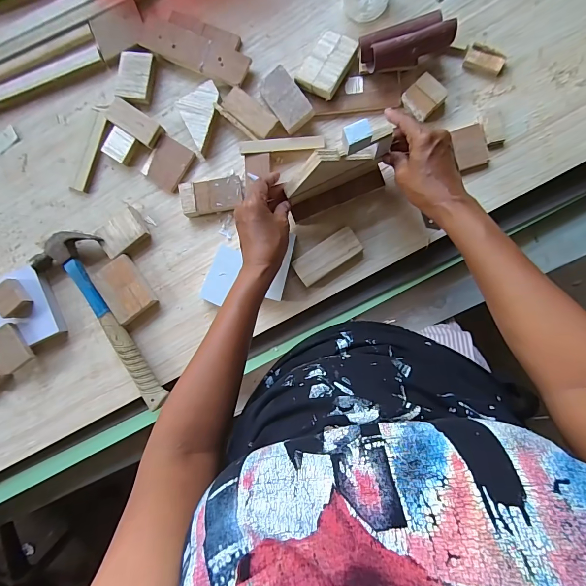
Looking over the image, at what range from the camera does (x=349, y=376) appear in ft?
0.939

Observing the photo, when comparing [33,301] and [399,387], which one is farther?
[33,301]

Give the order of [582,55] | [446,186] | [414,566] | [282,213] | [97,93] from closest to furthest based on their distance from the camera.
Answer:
[414,566], [446,186], [282,213], [582,55], [97,93]

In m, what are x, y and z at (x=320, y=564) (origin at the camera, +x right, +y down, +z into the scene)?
(0.011, 0.114, 0.142)

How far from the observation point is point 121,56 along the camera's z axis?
501 mm

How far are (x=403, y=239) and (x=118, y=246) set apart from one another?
1.299 ft

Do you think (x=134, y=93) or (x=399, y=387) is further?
(x=134, y=93)

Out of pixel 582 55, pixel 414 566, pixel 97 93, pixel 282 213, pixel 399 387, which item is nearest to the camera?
pixel 414 566

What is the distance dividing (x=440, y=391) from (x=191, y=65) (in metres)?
0.514

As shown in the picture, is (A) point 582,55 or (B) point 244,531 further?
(A) point 582,55

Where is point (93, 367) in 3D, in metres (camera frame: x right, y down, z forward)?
(-0.299, 0.112, 0.506)

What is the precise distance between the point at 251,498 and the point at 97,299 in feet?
1.367

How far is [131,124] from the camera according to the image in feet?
1.628

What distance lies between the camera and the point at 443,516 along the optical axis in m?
0.160

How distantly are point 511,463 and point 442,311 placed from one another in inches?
14.94

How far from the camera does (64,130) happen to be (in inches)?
20.51

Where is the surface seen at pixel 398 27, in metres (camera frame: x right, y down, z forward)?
(0.128, -0.325, 0.453)

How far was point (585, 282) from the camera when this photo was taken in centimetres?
118.4

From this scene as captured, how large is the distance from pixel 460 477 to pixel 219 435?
8.77 inches

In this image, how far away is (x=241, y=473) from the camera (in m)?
0.191

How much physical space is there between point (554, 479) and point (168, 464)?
10.10 inches

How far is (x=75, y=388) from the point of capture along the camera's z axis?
0.508 metres

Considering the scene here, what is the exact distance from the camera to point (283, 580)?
0.150 meters
